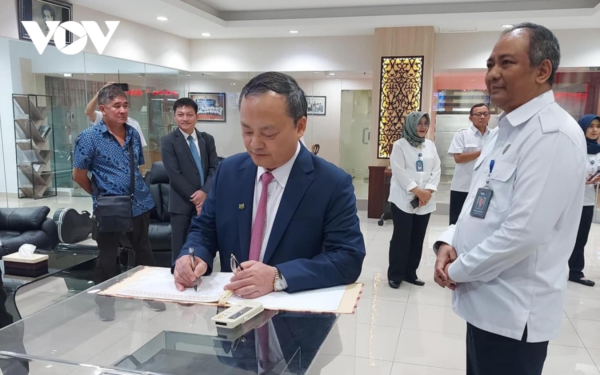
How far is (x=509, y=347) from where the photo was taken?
1.44 metres

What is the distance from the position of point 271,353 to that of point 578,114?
8.30m

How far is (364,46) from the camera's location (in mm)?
7434

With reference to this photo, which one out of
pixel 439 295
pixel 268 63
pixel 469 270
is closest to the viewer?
pixel 469 270

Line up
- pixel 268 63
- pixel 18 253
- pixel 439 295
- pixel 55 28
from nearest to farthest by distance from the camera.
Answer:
pixel 18 253
pixel 439 295
pixel 55 28
pixel 268 63

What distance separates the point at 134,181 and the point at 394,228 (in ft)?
7.41

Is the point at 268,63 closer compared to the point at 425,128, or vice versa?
the point at 425,128

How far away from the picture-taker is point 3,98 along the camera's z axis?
507 cm

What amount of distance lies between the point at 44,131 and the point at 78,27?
141 cm

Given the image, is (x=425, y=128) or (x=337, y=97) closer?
(x=425, y=128)

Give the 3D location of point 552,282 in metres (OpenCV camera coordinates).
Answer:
(0.81, 0.30, 1.39)

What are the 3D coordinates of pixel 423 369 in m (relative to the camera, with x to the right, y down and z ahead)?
(0.76, 1.11, 2.67)

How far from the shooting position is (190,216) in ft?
12.8

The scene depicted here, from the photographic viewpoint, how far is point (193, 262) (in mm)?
1454

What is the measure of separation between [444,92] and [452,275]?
8.04 m

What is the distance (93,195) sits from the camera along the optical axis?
3.19 m

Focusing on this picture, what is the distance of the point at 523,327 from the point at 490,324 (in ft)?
0.34

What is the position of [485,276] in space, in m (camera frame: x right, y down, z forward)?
(0.61, 0.29, 1.43)

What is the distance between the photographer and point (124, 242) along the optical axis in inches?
155

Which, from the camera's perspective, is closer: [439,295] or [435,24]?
[439,295]

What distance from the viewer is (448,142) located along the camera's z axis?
863 centimetres

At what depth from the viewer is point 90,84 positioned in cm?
582

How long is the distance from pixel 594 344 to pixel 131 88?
20.9ft
